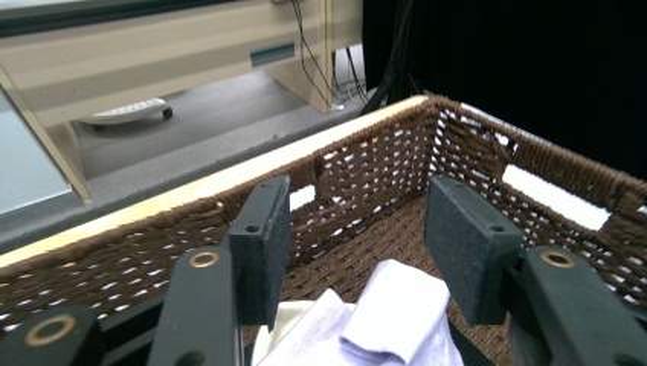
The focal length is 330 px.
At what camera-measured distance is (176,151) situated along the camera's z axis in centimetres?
156.9

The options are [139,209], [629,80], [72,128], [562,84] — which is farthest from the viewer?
[72,128]

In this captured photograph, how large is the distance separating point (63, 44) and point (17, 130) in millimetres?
329

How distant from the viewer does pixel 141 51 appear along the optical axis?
118.7 cm

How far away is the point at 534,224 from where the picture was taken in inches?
11.33

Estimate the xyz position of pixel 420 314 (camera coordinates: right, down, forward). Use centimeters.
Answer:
(5.8, 8.0, 20.0)

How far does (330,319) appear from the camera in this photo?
0.742ft

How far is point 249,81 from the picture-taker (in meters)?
2.138

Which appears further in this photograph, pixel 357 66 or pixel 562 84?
pixel 357 66

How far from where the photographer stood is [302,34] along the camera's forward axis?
1.465m

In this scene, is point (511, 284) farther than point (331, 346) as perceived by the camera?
No

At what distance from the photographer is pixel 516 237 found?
0.231 feet

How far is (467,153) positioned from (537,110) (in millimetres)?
1064

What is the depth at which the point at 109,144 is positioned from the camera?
64.08 inches

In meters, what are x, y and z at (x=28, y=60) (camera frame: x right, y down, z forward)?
(-0.932, -0.388, 1.037)

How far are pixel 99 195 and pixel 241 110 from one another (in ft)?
2.695

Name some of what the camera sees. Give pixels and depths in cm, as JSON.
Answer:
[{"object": "cloth", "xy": [382, 316], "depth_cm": 20.2}]

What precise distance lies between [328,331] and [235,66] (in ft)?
4.500
